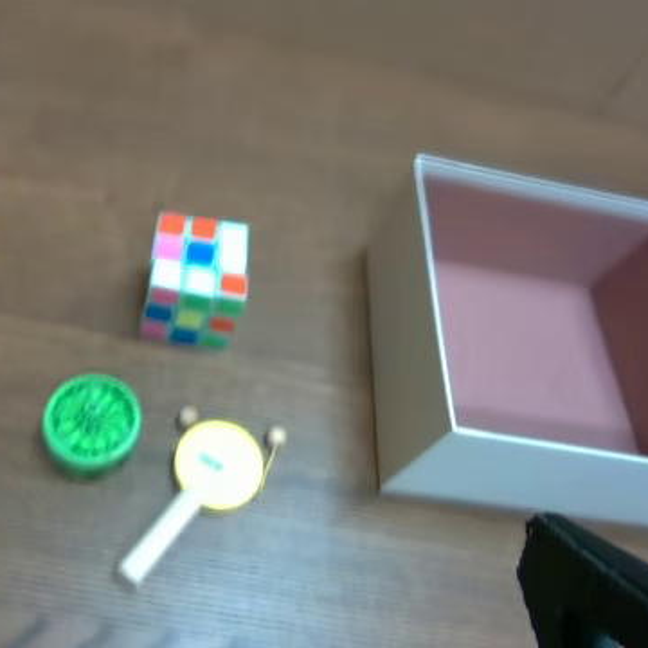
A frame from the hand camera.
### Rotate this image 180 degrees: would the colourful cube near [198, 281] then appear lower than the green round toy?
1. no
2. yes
2

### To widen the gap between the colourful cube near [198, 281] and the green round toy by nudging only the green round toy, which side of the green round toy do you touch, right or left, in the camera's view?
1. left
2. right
2

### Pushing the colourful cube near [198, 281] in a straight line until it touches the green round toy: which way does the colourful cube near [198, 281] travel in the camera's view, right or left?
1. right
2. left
2

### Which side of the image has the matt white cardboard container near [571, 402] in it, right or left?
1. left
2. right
2

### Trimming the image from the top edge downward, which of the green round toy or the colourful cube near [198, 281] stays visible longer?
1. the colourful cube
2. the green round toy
2

